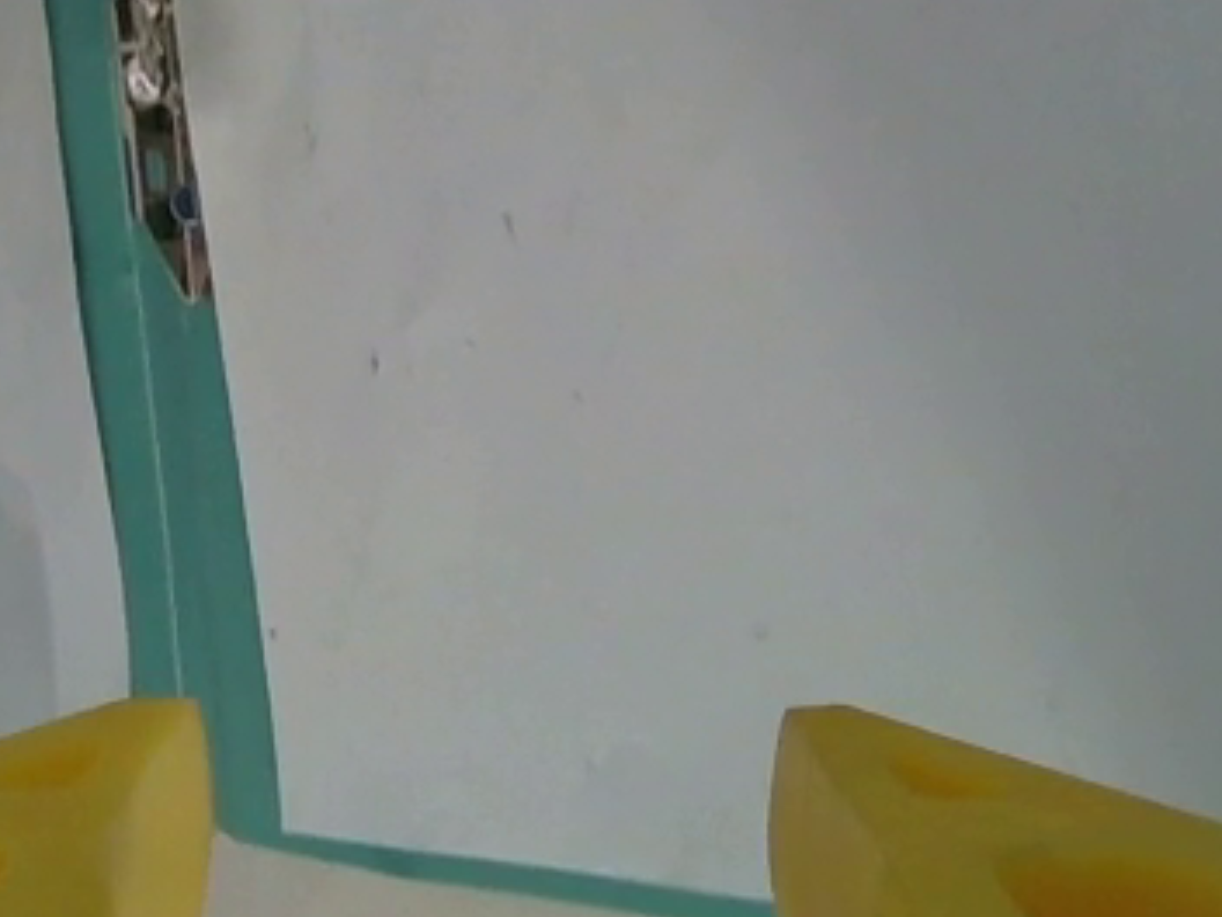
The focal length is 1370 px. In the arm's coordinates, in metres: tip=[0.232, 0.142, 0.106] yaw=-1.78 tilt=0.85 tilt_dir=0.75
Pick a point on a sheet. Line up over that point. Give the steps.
Sheet: pixel (862, 144)
Going straight down, the gripper lands at: (1032, 552)
Offset right in the image ≈ -0.023 m
Offset up in the image ≈ 0.049 m
Image right, in the arm's axes = (cos(yaw), sin(yaw)) = (cos(-1.78), sin(-1.78)) = (-0.208, -0.978)
Image up, in the arm's axes = (-sin(yaw), cos(yaw)) = (0.978, -0.208)
Move = offset right * image right + offset up * image up = -0.023 * (-0.208, -0.978) + 0.049 * (0.978, -0.208) = (0.053, 0.012) m
Goal = tip + move = (0.232, 0.142) + (0.053, 0.012) = (0.285, 0.154) m
Distance to move = sqrt(0.053^2 + 0.012^2) = 0.054 m
Already lined up (within 0.02 m)? 0.054 >= 0.02, so no
